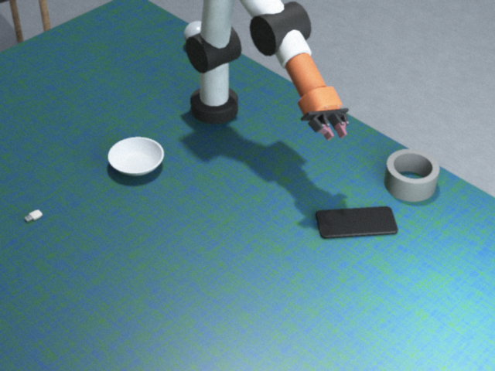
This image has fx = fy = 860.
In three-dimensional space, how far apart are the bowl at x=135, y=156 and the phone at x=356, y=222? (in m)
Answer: 0.47 m.
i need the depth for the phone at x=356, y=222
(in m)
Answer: 1.62 m.
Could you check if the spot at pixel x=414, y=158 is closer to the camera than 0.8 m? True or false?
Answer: False.
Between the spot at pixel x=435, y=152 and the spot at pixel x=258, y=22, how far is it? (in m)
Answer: 1.73 m.
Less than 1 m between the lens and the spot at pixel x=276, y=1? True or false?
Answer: False.
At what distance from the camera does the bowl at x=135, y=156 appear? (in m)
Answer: 1.76 m.
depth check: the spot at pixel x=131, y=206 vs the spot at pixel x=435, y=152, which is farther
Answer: The spot at pixel x=435, y=152.
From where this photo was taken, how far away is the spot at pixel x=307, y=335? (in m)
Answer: 1.43 m.
